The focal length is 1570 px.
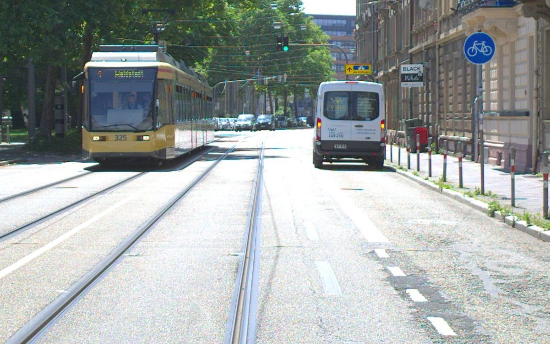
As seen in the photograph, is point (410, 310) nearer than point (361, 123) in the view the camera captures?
Yes

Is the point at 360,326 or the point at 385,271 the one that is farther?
the point at 385,271

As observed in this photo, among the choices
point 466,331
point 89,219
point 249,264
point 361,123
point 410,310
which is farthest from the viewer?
point 361,123

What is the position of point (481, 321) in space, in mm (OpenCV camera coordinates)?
(1592, 1140, 12078)

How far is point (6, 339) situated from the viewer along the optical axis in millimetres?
10862

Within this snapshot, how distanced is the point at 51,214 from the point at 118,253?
6686 millimetres

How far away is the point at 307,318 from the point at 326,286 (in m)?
2.34

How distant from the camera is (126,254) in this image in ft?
58.1

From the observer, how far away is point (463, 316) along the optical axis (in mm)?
12503

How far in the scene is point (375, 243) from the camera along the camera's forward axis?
19268 millimetres

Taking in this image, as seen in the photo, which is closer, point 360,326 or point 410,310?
point 360,326

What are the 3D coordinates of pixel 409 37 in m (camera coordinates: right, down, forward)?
(6.78, -6.70, 78.77)

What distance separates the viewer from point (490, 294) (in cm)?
1404

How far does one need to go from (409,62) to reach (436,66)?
48.4 ft

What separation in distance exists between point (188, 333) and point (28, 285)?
3.36 metres

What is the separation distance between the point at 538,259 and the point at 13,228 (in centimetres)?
718

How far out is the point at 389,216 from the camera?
24061mm

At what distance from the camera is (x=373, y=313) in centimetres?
1229

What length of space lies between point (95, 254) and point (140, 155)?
26319mm

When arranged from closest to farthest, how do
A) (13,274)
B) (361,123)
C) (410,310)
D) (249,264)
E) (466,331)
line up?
(466,331), (410,310), (13,274), (249,264), (361,123)

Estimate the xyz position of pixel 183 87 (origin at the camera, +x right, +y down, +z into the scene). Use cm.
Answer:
(-263, -242, 4512)

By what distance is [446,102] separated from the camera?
61.6 metres

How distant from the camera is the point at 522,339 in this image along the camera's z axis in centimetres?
1117
